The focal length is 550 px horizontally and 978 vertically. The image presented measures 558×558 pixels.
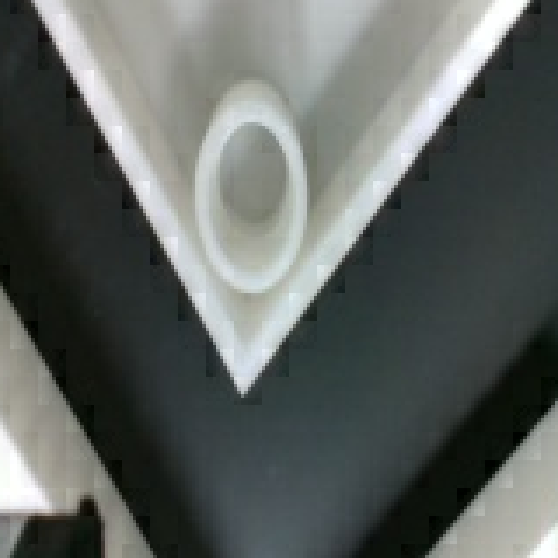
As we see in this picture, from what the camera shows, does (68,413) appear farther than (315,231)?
Yes

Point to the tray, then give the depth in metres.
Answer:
(109, 50), 0.162 metres

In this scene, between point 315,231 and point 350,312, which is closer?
point 315,231

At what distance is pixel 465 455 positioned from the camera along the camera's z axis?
20.1 cm

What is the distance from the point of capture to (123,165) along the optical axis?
0.150 m

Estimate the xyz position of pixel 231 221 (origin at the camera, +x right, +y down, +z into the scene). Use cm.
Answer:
(-1.5, -1.0, 17.3)

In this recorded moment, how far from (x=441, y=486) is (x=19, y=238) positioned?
6.10 inches

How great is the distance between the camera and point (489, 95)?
17.7cm

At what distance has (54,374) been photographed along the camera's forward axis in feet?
0.634

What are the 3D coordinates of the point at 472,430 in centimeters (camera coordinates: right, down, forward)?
(7.0, 3.1, 19.9)

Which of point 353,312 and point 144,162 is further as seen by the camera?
point 353,312

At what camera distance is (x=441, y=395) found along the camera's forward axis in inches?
7.74

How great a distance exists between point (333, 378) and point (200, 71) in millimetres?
75

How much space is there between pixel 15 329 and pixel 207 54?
3.17 inches

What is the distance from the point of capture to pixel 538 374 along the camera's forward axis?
0.195 m

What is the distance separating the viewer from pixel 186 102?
0.173 metres

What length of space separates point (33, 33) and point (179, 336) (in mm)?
71

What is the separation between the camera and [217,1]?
0.553ft
